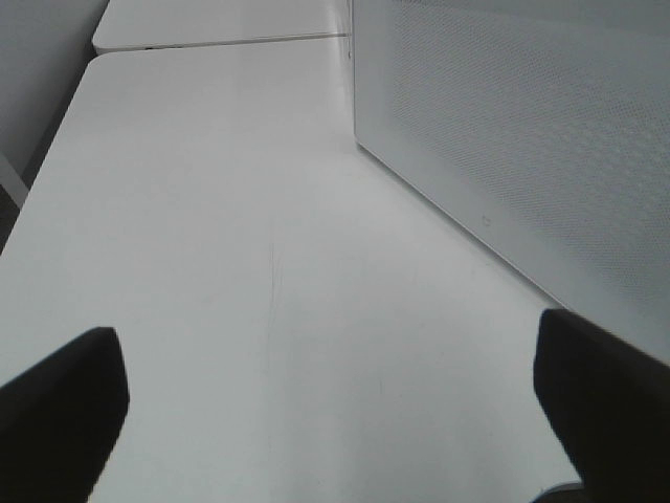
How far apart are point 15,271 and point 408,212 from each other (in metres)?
0.368

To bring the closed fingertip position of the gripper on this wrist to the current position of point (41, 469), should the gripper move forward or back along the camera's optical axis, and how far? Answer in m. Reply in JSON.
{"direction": "back", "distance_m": 0.032}

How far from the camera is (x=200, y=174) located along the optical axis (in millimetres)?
548

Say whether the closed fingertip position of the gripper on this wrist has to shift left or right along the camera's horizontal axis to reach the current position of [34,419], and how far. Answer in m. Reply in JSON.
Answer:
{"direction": "left", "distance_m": 0.050}

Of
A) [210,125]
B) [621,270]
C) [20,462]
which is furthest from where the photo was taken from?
[210,125]

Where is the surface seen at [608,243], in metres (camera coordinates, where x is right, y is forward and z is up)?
(0.179, 0.339, -0.010)

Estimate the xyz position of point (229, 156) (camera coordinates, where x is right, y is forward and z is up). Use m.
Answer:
(-0.112, 0.563, 0.078)

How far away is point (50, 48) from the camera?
67.5 cm

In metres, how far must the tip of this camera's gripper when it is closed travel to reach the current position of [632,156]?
0.254

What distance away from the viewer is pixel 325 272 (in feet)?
1.495

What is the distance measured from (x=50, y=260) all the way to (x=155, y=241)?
95mm

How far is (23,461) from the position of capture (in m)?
0.084

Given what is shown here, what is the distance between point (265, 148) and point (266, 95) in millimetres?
97

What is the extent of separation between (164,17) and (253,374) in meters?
0.596

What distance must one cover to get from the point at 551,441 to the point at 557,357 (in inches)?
11.33

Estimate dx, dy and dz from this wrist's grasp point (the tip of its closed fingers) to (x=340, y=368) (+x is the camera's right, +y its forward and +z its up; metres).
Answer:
(0.006, 0.276, -0.075)

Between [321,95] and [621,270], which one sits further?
[321,95]

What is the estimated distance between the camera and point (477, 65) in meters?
0.359

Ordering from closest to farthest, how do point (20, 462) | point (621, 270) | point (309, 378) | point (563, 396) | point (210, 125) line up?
point (20, 462) → point (563, 396) → point (621, 270) → point (309, 378) → point (210, 125)

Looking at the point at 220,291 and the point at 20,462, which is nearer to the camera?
the point at 20,462

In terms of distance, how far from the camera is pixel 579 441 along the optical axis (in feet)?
0.345

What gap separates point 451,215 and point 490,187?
0.240 feet

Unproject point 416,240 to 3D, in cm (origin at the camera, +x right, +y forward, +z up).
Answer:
(7.6, 47.4, -1.1)

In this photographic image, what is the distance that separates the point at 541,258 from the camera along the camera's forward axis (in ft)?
1.318

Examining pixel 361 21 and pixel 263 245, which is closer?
pixel 361 21

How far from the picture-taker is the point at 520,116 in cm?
35.0

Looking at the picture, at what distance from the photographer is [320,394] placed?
38.4cm
